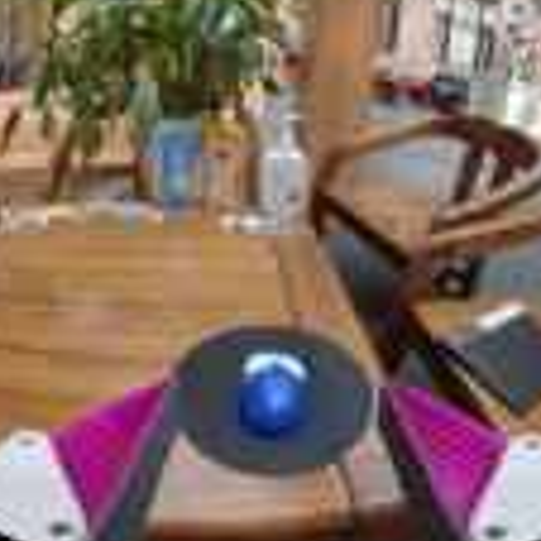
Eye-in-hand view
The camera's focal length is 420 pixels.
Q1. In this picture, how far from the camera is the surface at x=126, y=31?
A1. 0.975 m

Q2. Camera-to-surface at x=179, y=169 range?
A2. 0.766 m

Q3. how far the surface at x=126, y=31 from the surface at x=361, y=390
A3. 1.077 m

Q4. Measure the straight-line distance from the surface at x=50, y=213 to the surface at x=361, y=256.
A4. 1.577 m

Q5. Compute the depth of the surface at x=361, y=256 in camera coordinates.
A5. 2.056 m

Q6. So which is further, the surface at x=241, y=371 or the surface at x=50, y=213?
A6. The surface at x=50, y=213

